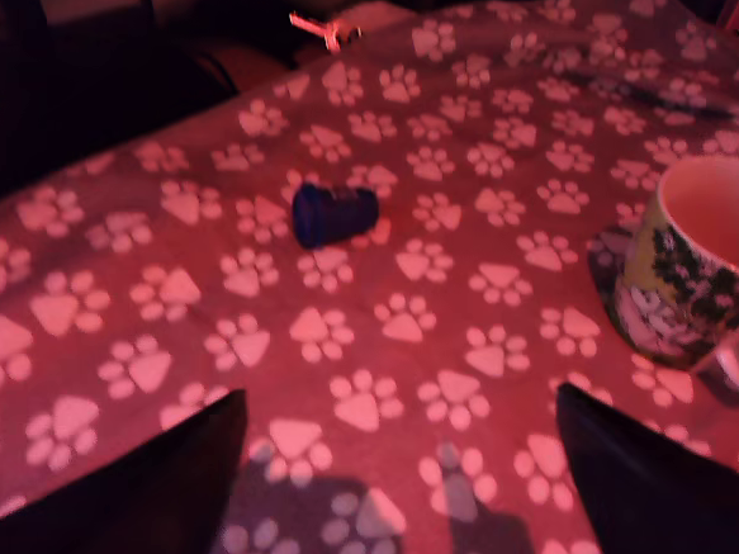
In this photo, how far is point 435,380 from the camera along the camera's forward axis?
27.8cm

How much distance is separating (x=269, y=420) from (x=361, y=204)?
130mm

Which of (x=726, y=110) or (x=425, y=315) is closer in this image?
(x=425, y=315)

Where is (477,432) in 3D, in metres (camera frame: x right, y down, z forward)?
(0.049, 0.071, 0.261)

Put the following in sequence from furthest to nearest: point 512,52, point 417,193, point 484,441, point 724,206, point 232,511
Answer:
point 512,52 > point 417,193 > point 724,206 > point 484,441 > point 232,511

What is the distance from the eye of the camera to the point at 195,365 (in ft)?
0.90

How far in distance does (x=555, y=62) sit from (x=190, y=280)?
13.36 inches

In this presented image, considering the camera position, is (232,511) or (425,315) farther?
(425,315)

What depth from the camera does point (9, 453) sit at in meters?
0.24

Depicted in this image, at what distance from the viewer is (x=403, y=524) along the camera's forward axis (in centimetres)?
23.4

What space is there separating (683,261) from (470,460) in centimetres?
12.7

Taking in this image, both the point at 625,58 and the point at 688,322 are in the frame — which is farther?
the point at 625,58

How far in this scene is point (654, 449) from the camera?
0.305 feet

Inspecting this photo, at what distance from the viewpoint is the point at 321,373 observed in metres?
0.28

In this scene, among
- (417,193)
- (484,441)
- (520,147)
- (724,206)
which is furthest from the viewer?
(520,147)

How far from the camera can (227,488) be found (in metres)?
0.12

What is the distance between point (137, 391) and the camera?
0.868ft

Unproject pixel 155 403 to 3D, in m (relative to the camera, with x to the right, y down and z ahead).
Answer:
(-0.097, 0.057, 0.261)

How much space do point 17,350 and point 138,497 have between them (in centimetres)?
22.1

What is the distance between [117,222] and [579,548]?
271 millimetres

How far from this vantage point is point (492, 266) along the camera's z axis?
0.33 meters

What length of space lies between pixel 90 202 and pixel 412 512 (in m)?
0.23

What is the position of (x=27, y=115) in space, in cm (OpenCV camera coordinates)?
(-22.1, -10.4, 37.4)
